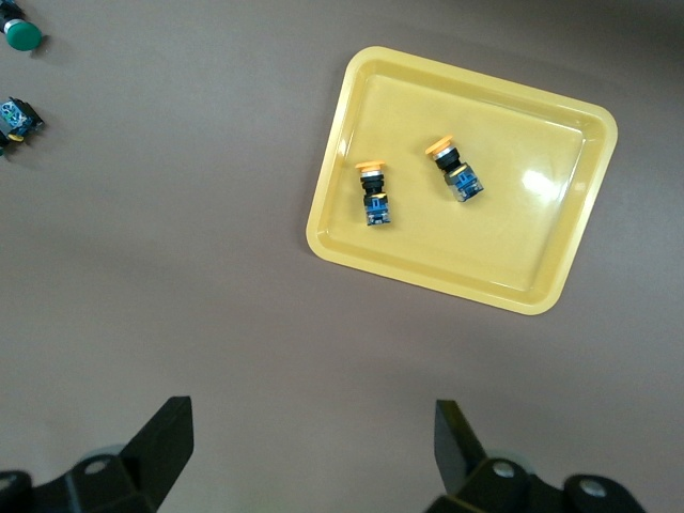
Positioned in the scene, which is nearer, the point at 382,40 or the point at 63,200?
the point at 382,40

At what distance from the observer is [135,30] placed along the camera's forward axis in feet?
1.71

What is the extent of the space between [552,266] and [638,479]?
1.120ft

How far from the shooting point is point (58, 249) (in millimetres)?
577

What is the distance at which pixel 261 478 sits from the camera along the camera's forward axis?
617mm

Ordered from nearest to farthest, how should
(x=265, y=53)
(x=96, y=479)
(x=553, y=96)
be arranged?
(x=96, y=479), (x=553, y=96), (x=265, y=53)

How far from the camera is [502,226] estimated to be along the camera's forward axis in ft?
1.76

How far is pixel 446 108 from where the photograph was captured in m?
0.52

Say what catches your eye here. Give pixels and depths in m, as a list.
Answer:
- yellow tray (501, 250): 0.541 m

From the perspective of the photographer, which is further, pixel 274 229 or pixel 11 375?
pixel 11 375

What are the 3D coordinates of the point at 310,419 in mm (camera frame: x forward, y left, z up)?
(596, 49, -233)

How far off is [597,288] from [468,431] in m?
0.51

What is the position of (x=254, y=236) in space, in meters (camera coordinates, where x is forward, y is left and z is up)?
(0.558, 0.121, 0.029)

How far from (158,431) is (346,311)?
1.469 feet

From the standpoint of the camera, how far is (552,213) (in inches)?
20.86

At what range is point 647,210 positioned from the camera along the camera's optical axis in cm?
52.2

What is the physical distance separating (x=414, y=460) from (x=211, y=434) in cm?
30.1

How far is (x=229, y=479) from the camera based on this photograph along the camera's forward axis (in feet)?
2.04
